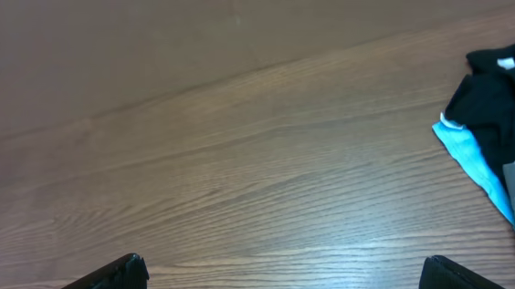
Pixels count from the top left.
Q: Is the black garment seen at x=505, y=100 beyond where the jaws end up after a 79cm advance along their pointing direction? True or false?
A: False
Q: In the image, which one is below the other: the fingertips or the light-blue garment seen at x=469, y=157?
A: The fingertips
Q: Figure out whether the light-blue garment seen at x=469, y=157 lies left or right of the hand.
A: Right
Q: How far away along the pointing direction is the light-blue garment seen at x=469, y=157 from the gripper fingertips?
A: Around 32.4cm
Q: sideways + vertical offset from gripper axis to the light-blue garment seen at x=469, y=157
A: Right 27.0cm; down 9.9cm
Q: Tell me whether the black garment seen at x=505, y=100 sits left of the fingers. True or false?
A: False
